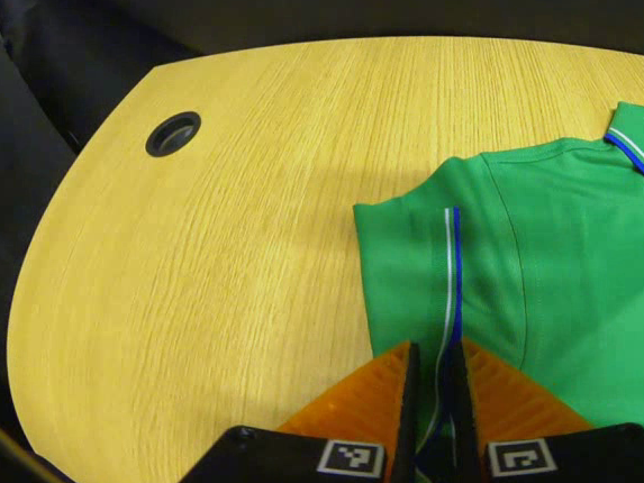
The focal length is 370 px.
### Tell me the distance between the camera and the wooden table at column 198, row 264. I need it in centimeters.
20.3

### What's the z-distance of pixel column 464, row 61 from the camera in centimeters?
25.2

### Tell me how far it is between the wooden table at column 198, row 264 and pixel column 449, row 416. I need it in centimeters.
15.6

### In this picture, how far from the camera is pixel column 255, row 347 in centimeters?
16.7

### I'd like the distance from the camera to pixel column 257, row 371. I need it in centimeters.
16.1

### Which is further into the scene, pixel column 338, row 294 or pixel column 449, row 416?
pixel column 338, row 294

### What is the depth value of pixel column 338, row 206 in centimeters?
20.1

